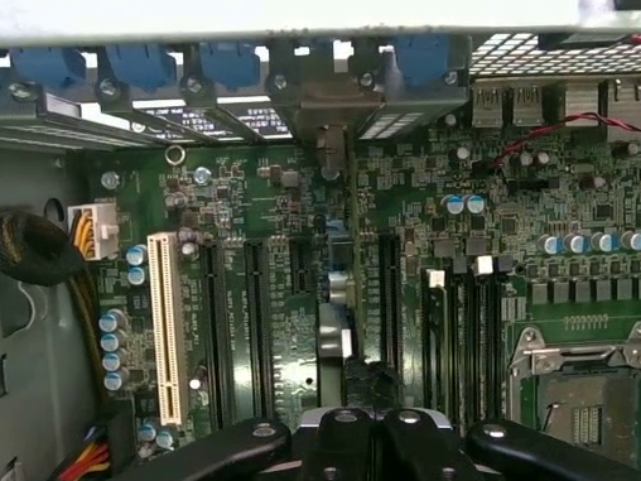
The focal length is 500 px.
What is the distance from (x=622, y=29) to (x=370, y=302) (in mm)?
171

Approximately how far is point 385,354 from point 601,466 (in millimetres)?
150

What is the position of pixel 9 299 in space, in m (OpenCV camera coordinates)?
(-0.113, 0.022, 0.186)

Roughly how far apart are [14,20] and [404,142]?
0.172m

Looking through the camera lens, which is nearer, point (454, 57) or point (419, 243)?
point (454, 57)

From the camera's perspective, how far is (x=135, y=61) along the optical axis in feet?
0.342

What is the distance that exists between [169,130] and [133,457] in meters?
0.153

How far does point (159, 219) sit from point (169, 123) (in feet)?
0.273

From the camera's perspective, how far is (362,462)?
0.089 metres

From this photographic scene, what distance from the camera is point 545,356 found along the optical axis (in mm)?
232

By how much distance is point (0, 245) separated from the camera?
0.551ft

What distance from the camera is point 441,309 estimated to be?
0.697ft

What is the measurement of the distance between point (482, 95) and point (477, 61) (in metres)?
0.045

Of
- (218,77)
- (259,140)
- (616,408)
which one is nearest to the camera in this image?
(218,77)

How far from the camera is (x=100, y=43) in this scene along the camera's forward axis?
0.081 metres

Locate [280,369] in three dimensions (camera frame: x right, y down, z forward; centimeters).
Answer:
(-1.9, 6.1, 23.9)

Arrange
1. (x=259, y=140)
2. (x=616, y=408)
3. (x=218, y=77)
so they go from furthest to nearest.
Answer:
(x=616, y=408) → (x=259, y=140) → (x=218, y=77)

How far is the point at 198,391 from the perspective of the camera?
238mm

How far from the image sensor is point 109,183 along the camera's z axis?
0.229m

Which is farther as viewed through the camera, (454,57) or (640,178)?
(640,178)

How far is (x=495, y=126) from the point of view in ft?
0.693

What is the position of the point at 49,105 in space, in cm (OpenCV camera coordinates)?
(-6.6, -3.3, 12.2)
